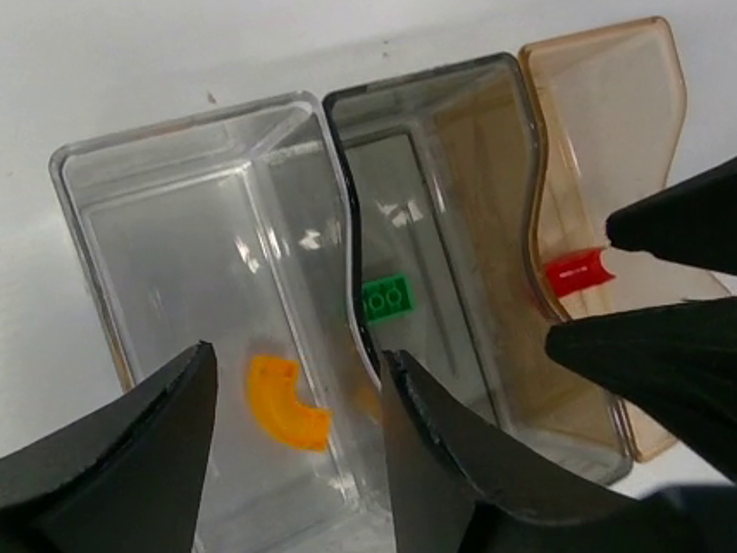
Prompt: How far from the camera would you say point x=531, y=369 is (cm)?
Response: about 28.9 cm

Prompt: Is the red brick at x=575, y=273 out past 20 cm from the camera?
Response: yes

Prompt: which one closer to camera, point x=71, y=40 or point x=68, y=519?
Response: point x=68, y=519

